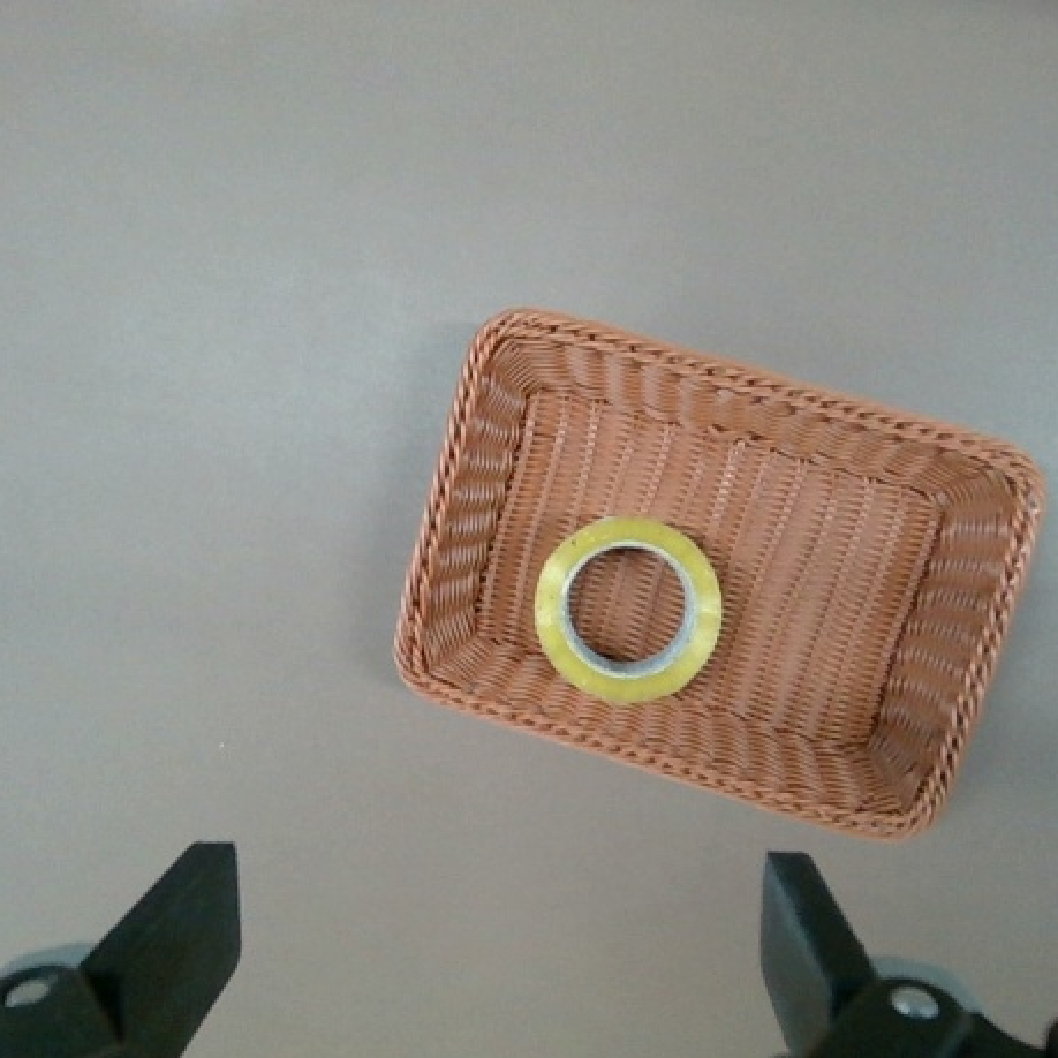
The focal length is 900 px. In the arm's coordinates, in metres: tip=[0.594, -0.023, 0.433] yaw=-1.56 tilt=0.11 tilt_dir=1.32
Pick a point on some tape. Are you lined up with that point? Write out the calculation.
Tape: pixel (625, 609)
Spot straight below the gripper: (611, 615)
Error right in the image ~ 0.010 m
Error up in the image ~ 0.004 m
Image right, in the arm's axes = (cos(yaw), sin(yaw)) = (cos(-1.56), sin(-1.56)) = (0.011, -1.000)
Image up, in the arm's axes = (-sin(yaw), cos(yaw)) = (1.000, 0.011)
Move = error right * image right + error up * image up = 0.010 * (0.011, -1.000) + 0.004 * (1.000, 0.011) = (0.004, -0.010) m
Goal = tip + move = (0.594, -0.023) + (0.004, -0.010) = (0.598, -0.033) m
Length of the move = sqrt(0.004**2 + (-0.010)**2) = 0.011 m
Lined up (within 0.02 m)? 0.011 < 0.02, so yes
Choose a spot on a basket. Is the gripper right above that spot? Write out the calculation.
Basket: pixel (978, 635)
Spot straight below the gripper: (611, 615)
Error right in the image ~ 0.214 m
Error up in the image ~ -0.005 m
Image right, in the arm's axes = (cos(yaw), sin(yaw)) = (cos(-1.56), sin(-1.56)) = (0.011, -1.000)
Image up, in the arm's axes = (-sin(yaw), cos(yaw)) = (1.000, 0.011)
Move = error right * image right + error up * image up = 0.214 * (0.011, -1.000) + (-0.005) * (1.000, 0.011) = (-0.003, -0.214) m
Goal = tip + move = (0.594, -0.023) + (-0.003, -0.214) = (0.591, -0.237) m
Length of the move = sqrt((-0.003)**2 + (-0.214)**2) = 0.214 m
Lined up (within 0.02 m)? 0.214 >= 0.02, so no
